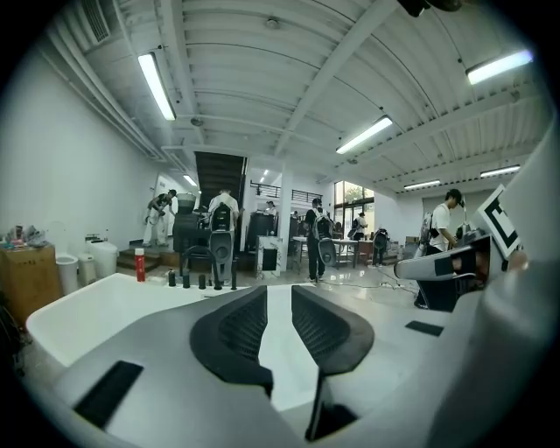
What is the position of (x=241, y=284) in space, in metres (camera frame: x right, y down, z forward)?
(-0.977, 1.549, 2.999)

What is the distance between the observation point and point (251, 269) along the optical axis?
13.741 ft

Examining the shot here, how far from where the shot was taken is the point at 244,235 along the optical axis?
4.439m

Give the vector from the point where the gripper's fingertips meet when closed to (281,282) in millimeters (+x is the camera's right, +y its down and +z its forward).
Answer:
(3, 1595, 3313)

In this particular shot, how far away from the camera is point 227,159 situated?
4636 millimetres

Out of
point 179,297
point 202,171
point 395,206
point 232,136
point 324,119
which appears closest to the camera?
point 179,297

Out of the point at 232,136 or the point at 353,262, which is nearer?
the point at 232,136

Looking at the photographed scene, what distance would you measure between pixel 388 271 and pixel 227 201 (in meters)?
6.454

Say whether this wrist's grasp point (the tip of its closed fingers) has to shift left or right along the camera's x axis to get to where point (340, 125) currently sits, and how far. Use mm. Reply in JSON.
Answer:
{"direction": "right", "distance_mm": 1621}

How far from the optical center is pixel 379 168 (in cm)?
482.8

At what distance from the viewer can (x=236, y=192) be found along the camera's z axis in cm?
541.5

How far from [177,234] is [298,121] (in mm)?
4615

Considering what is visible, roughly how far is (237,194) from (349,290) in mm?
5281

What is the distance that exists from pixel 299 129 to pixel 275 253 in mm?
3657

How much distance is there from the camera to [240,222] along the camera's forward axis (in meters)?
4.394

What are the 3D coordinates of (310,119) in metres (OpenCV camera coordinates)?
(0.761, -2.670, 2.899)

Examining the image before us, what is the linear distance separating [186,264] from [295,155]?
5318 mm

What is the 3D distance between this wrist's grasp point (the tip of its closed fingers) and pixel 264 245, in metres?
3.590

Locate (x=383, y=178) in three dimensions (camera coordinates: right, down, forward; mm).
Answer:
(5398, -2263, 5760)

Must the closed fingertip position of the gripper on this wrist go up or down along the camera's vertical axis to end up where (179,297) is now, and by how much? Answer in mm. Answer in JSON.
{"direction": "down", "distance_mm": 554}

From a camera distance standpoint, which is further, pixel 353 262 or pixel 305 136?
pixel 353 262

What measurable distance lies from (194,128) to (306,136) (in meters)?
3.227

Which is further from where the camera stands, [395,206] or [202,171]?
[395,206]

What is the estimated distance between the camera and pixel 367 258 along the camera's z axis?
576.5cm

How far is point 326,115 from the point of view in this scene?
8.852 ft

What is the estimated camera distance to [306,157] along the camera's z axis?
16.103ft

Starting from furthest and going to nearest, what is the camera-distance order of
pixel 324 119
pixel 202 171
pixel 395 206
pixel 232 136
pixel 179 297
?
pixel 395 206 → pixel 202 171 → pixel 232 136 → pixel 324 119 → pixel 179 297
